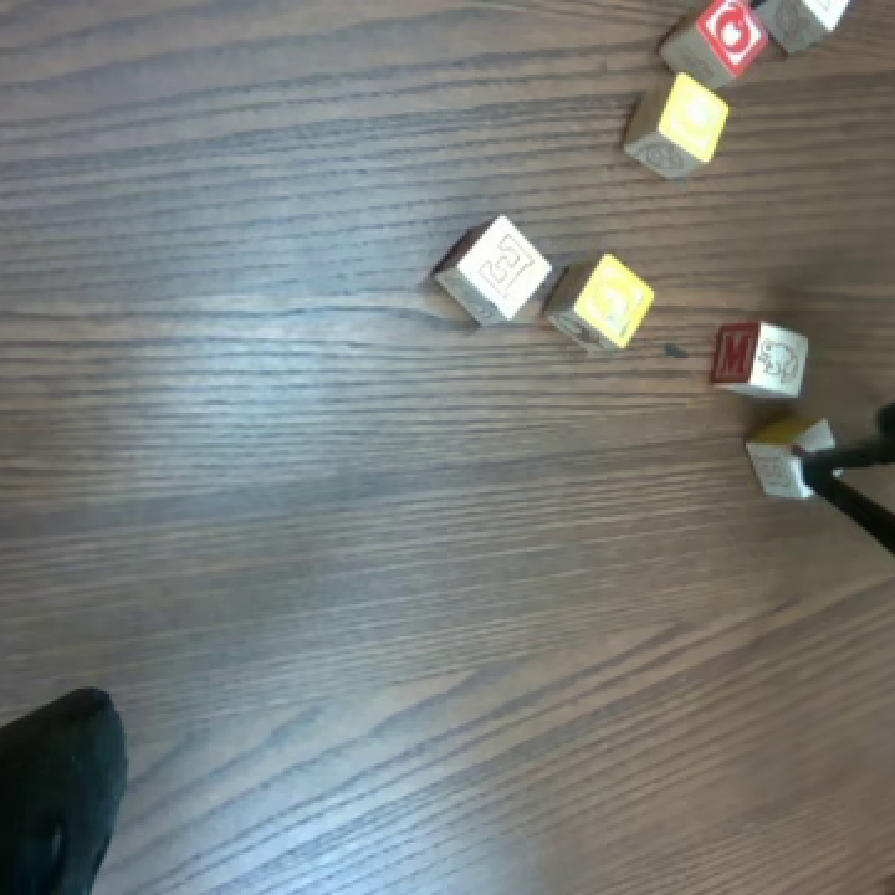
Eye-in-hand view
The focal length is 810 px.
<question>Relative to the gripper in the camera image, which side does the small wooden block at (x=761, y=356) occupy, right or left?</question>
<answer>Right.</answer>
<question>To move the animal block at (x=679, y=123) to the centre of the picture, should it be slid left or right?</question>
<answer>Left.</answer>
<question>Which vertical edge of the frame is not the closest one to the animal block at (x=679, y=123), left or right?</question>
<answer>Left.</answer>
